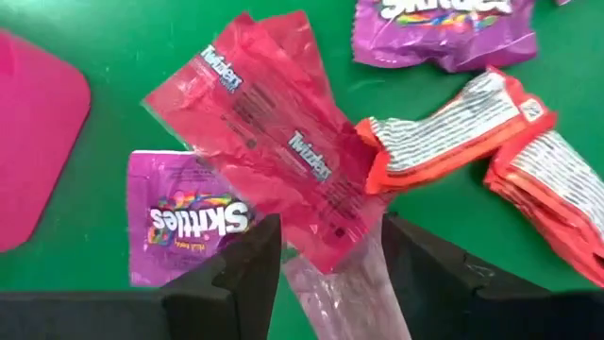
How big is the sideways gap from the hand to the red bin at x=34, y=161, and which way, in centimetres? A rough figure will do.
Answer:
14 to the left
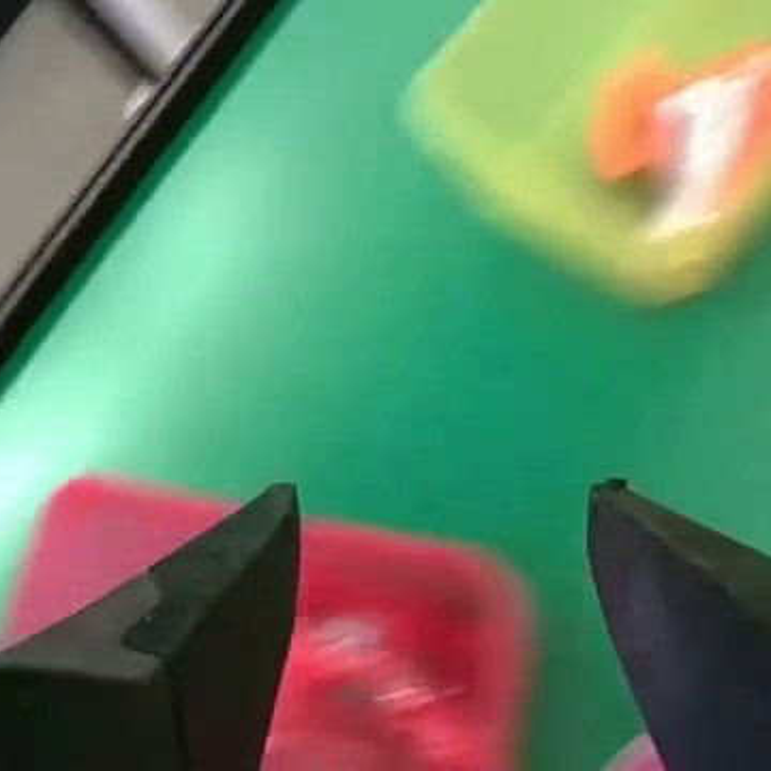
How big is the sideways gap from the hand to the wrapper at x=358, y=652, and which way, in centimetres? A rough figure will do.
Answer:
2 to the left
